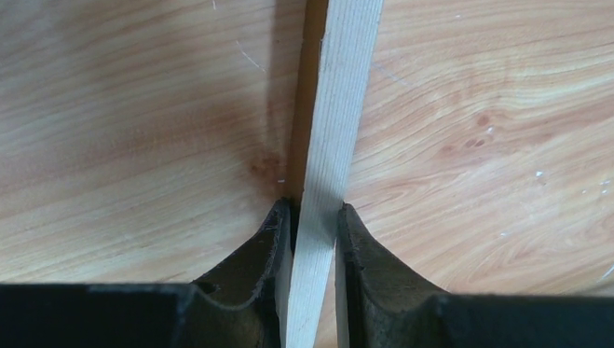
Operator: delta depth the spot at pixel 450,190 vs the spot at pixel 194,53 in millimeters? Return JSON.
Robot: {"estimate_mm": 69}
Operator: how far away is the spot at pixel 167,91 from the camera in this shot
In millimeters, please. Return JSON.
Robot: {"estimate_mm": 118}
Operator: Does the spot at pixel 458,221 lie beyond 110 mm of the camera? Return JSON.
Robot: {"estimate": true}
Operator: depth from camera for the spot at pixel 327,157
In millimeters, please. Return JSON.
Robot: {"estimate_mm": 128}
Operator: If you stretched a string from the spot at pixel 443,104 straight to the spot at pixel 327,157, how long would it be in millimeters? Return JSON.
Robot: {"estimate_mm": 57}
